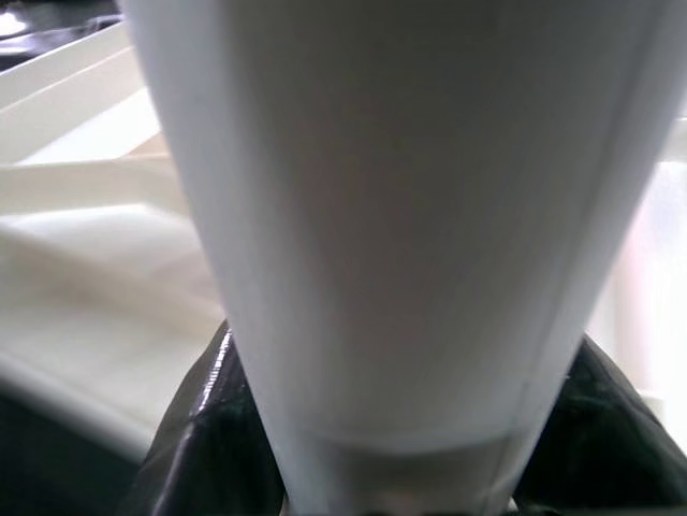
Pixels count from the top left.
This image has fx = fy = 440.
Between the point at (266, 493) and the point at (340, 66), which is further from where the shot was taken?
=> point at (266, 493)
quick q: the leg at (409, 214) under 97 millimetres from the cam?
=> Yes.
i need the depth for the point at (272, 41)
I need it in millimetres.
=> 40
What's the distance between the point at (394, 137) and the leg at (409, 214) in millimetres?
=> 8
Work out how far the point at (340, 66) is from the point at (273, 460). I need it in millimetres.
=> 53
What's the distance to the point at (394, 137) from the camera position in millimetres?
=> 43
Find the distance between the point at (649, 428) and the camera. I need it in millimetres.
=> 57
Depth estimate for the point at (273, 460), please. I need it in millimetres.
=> 62
